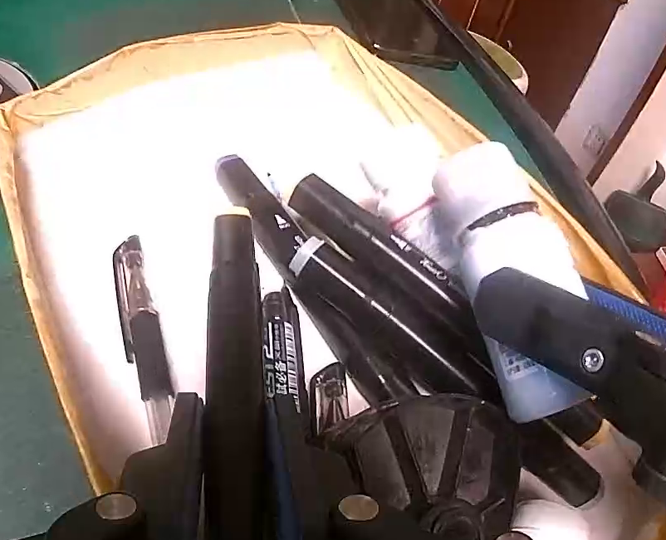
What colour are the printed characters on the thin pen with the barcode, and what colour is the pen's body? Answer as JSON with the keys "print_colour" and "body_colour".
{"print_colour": "white", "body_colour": "black"}
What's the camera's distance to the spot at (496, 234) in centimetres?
14.0 cm
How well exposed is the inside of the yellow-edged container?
Overexposed, washed out to white
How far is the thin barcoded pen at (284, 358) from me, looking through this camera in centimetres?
15.3 cm
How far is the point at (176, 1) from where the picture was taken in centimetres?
34.1 cm
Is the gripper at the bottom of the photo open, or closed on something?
Closed on a black marker
